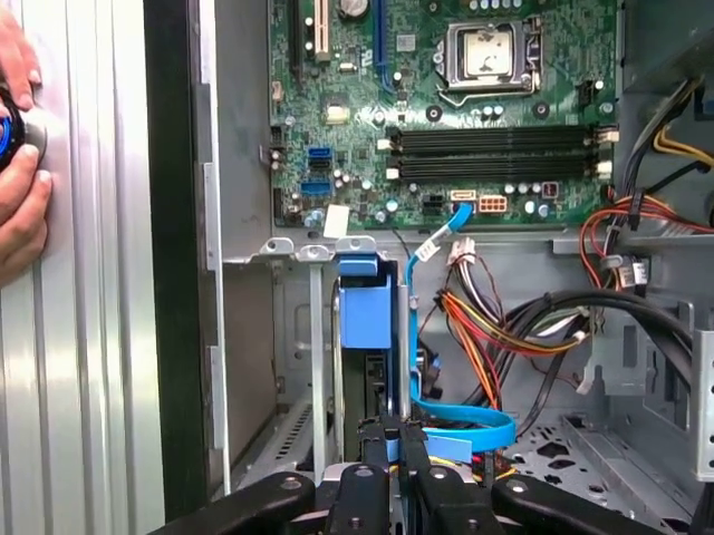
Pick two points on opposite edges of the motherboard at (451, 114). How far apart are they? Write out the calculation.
Physical size ≈ 24.7 cm
Edges: (271, 114), (615, 114)
Size in pixels = 615 - 271 = 344 px
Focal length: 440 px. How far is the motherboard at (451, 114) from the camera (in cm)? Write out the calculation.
Depth = focal length * physical size / size in pixels = 440 * 24.7 / 344 = 31.6 cm
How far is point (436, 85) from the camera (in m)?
0.32
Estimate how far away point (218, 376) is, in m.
0.19
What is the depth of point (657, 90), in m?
0.31
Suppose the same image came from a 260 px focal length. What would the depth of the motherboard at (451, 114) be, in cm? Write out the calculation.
Depth = focal length * physical size / size in pixels = 260 * 24.7 / 344 = 18.7 cm
